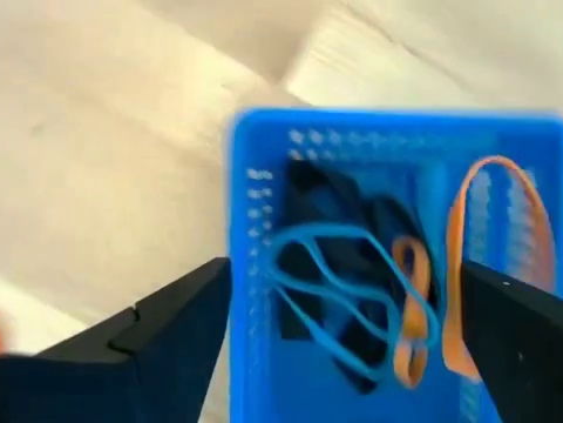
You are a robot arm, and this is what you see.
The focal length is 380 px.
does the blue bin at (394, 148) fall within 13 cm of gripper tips yes
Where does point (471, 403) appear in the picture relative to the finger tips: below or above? below
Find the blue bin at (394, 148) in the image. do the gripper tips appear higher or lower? lower
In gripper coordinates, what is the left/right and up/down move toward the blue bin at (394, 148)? right 2.3 cm, up 2.6 cm
